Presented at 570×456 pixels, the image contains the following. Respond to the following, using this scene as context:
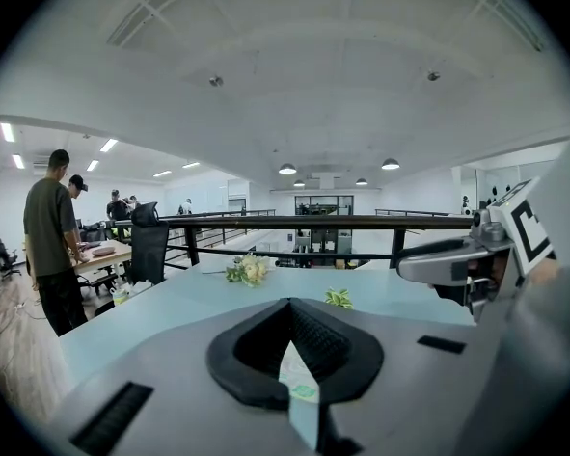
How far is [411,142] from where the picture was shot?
300.8 centimetres

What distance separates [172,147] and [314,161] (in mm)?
4758

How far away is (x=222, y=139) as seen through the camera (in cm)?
296.4

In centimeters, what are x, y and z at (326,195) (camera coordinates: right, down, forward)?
(175.2, -138.5, 592.7)

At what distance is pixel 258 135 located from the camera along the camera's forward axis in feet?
12.540

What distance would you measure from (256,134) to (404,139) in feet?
14.421

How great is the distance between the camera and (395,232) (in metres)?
0.708

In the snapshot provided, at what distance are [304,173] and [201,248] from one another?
5975mm

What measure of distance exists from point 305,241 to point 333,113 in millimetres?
5869

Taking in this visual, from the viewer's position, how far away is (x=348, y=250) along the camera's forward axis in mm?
6805

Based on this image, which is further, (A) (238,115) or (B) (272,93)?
(A) (238,115)

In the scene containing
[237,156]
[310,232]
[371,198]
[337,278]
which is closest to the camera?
[337,278]

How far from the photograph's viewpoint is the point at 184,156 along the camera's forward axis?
90.20 inches

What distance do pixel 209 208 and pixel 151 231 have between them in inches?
164.35

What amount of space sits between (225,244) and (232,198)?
85.31 inches

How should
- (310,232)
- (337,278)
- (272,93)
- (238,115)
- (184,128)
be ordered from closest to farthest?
(337,278)
(184,128)
(272,93)
(238,115)
(310,232)

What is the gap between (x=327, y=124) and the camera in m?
3.293

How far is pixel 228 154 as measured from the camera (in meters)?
3.370

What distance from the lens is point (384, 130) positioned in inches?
120.25

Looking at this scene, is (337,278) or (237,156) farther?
(237,156)

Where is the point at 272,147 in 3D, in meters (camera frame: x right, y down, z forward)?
(-0.420, -2.698, 4.447)

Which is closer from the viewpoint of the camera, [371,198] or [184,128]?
[184,128]

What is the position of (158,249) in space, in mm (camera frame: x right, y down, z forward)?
(-878, 151, 824)
